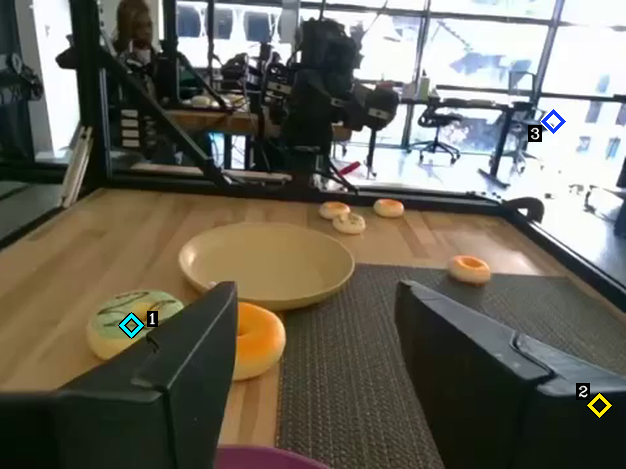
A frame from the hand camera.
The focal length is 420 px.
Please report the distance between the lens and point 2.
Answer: Approximately 2.1 in.
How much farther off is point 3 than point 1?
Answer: Approximately 145.0 in.
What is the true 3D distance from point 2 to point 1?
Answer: Approximately 13.3 in.
